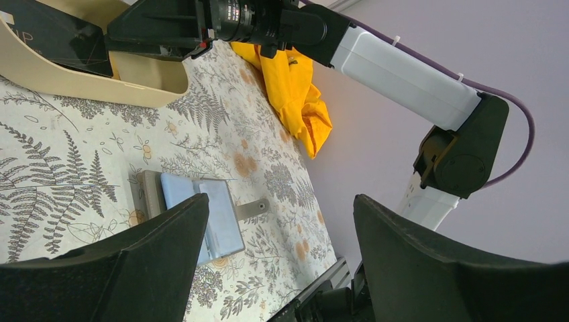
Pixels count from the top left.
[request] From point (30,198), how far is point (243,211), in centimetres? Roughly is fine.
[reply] 25 cm
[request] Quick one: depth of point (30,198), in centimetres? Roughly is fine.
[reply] 20 cm
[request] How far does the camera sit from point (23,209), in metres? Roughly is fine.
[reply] 0.19 m
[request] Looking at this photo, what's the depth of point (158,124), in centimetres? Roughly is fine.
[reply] 34 cm
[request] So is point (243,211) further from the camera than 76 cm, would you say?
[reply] No
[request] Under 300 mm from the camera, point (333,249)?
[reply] No
